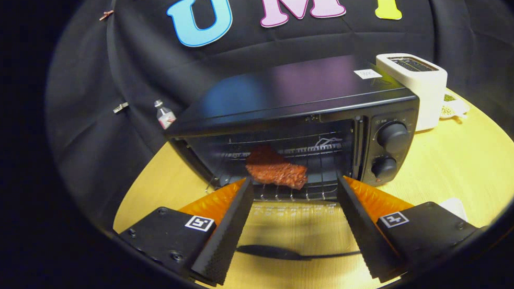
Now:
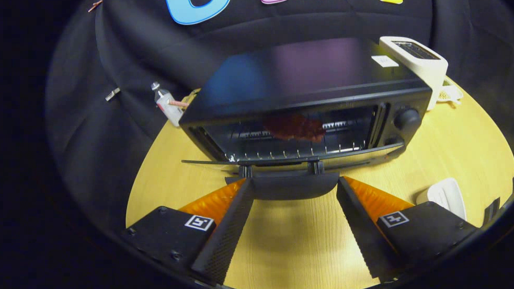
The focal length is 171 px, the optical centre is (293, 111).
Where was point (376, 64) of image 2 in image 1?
[358, 76]
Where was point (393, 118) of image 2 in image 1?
[375, 133]
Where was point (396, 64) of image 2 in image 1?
[379, 76]
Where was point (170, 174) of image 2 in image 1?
[164, 187]
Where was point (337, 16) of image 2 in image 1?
[336, 37]
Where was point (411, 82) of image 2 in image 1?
[393, 92]
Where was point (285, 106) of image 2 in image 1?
[251, 121]
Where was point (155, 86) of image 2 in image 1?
[157, 103]
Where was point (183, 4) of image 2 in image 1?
[188, 26]
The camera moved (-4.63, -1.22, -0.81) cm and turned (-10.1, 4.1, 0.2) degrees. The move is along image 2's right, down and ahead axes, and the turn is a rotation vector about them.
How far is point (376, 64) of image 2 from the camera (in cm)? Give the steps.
Match in image 1: (358, 76)
Lens distortion: too large to triangulate
Depth: about 21.0 cm
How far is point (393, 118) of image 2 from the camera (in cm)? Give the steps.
Match in image 1: (375, 133)
Lens distortion: too large to triangulate
Depth: about 18.4 cm
